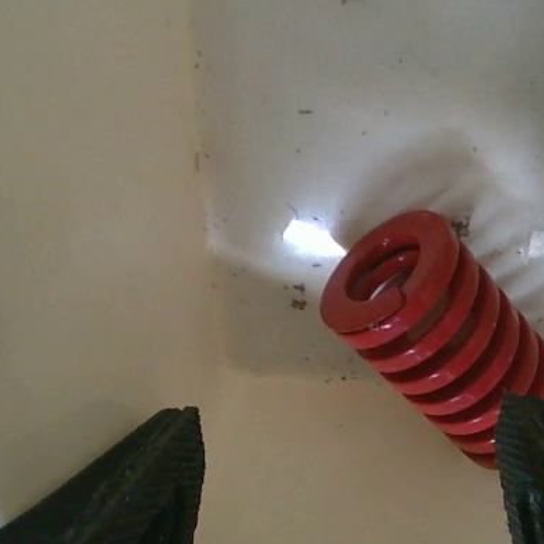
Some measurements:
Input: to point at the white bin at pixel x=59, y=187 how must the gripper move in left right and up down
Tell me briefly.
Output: Move 3.5 cm left and 4.8 cm up to align with the white bin at pixel x=59, y=187.
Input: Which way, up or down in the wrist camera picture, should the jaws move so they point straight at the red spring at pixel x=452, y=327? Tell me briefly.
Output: Should be up.
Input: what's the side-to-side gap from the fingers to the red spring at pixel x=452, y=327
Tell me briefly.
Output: Probably 1.9 cm right.
